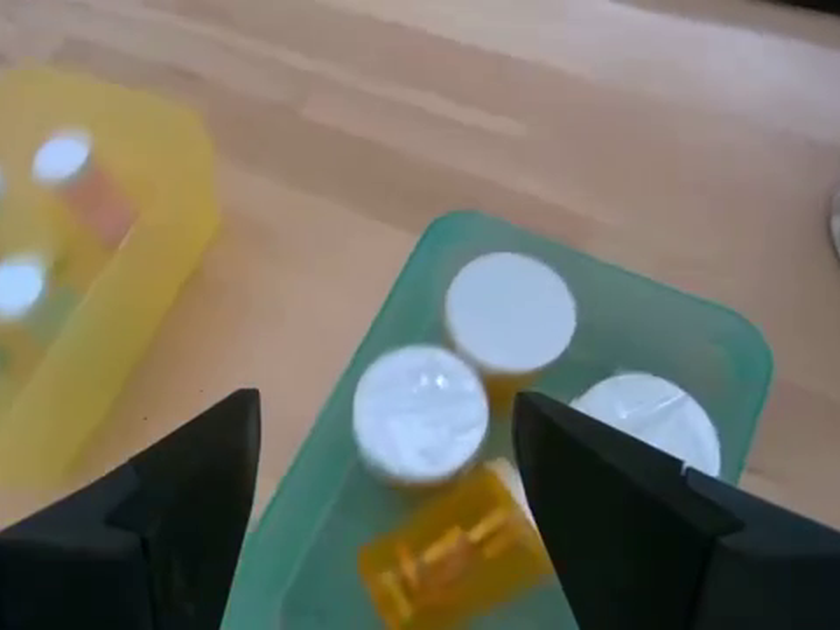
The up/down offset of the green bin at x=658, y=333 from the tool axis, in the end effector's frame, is 44 millimeters down.
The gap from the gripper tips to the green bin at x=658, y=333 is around 207 millimeters.
